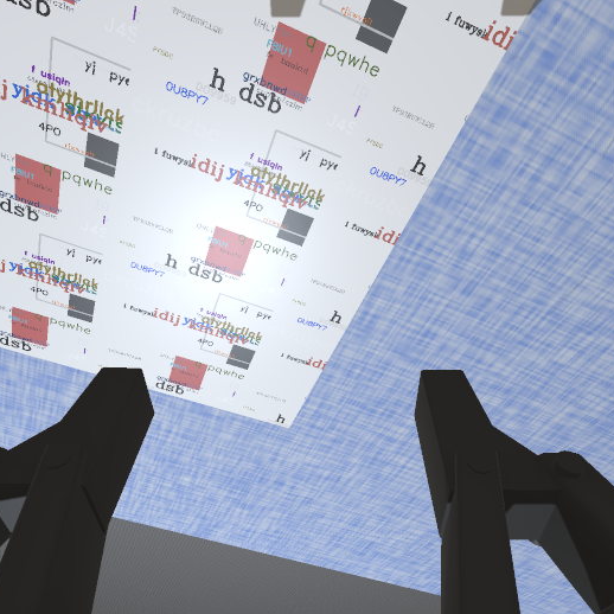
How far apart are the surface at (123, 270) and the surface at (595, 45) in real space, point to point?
roughly 21.5 cm
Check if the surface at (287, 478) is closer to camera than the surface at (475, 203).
no
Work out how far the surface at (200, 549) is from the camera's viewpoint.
roughly 163.7 cm
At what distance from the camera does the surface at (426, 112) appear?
roughly 17.8 cm
